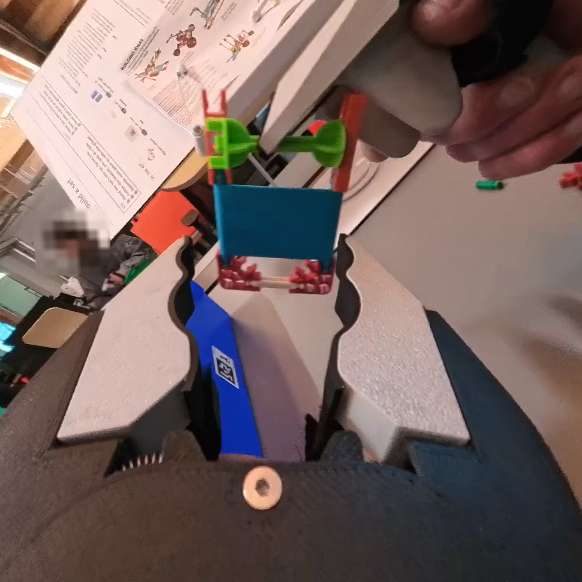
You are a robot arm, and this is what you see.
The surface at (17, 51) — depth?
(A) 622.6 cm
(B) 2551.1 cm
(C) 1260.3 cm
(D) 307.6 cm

D

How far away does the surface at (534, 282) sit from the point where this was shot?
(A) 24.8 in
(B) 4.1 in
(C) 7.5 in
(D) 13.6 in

C

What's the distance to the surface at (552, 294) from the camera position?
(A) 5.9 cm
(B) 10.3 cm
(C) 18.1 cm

C

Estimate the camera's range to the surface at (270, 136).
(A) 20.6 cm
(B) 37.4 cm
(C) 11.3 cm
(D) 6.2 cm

C

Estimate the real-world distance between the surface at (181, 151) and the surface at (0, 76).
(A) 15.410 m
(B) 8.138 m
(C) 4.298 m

C

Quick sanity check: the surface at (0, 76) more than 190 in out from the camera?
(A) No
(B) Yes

A

